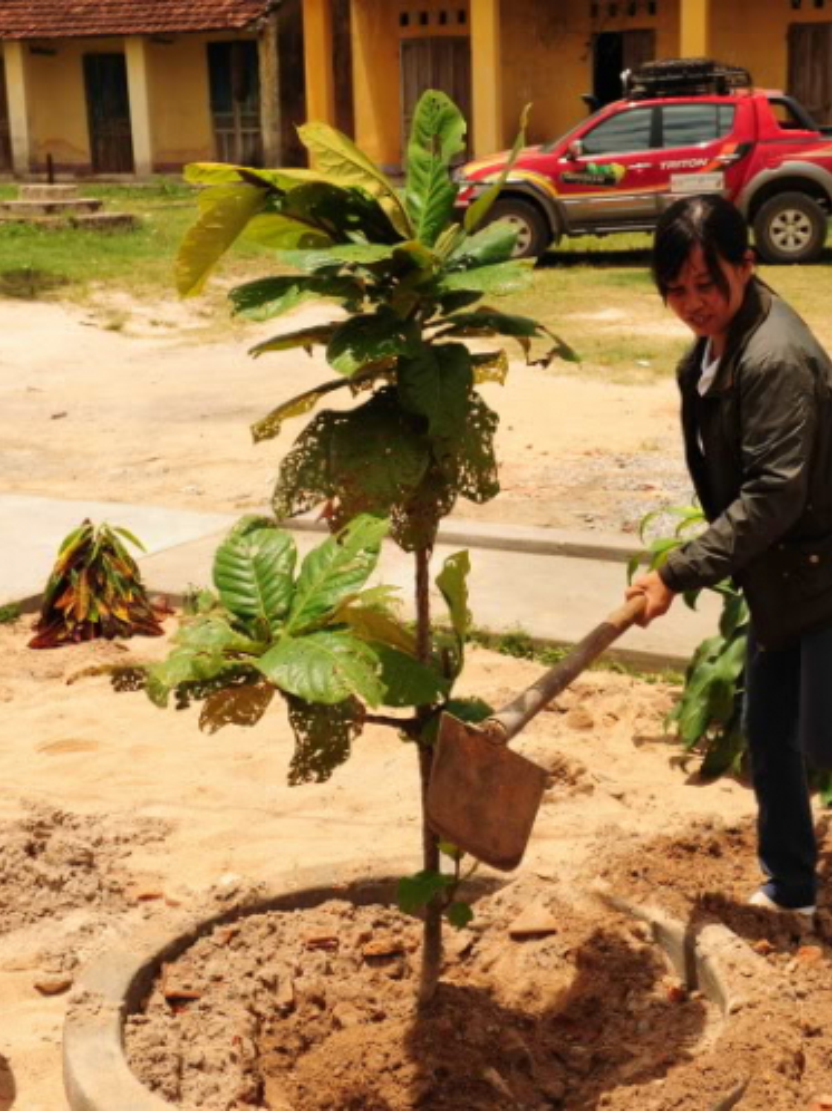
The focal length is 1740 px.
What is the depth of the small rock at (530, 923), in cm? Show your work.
Endpoints: (508, 926), (559, 926)
Physical size ≈ 11.9 cm
Size in the image = 559 - 508 = 51 px
Depth = focal length * physical size / size in the image = 1740 * 11.9 / 51 = 406.0 cm
